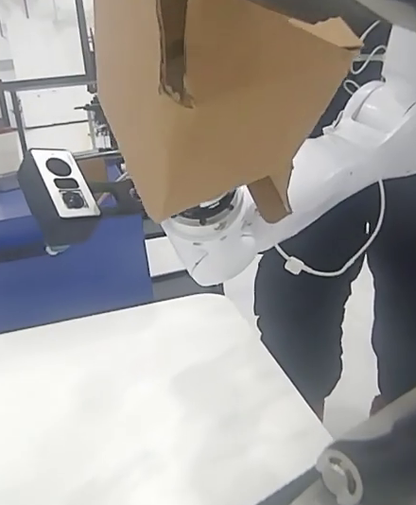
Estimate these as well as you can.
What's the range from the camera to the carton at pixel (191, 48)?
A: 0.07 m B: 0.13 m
B
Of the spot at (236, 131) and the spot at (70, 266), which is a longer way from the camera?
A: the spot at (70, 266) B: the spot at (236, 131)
A
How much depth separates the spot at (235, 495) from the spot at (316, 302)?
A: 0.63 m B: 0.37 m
A
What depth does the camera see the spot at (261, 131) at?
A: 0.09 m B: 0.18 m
B
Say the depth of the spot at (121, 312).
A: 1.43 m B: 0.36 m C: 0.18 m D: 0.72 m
D
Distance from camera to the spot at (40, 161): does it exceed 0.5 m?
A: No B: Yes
A
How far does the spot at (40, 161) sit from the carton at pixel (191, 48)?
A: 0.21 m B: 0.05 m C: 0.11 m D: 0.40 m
A
